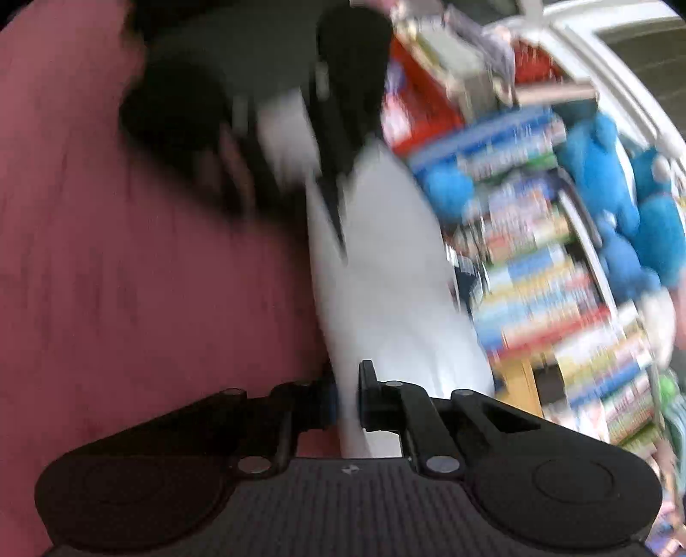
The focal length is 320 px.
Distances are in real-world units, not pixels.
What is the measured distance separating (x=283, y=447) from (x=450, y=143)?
0.493 meters

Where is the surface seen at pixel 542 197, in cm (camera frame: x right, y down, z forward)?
(28.1, -14.6, 39.5)

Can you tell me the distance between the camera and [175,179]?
0.402 feet

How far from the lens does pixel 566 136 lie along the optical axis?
35.8 centimetres

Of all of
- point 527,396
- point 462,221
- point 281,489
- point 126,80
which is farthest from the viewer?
point 462,221

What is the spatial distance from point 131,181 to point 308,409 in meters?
0.112

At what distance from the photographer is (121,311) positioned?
88 millimetres

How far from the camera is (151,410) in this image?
0.086 meters

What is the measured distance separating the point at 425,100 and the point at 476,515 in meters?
0.551

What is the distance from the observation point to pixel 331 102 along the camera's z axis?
0.415ft

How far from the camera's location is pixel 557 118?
351 millimetres

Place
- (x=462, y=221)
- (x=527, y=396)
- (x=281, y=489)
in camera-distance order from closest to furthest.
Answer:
(x=281, y=489)
(x=527, y=396)
(x=462, y=221)

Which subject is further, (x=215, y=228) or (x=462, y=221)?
(x=462, y=221)

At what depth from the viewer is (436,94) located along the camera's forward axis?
1.414 ft

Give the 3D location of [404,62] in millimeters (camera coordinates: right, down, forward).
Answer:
(100, -431, 472)

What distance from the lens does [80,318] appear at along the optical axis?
7.5cm

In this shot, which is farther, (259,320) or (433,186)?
(433,186)

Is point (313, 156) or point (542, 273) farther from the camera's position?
point (542, 273)

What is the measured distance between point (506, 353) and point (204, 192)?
0.406m

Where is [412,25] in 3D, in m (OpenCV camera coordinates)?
(0.117, -0.507, 0.434)

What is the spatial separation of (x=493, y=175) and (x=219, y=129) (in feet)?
1.384

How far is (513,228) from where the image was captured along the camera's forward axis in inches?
16.59

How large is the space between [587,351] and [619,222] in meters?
0.200
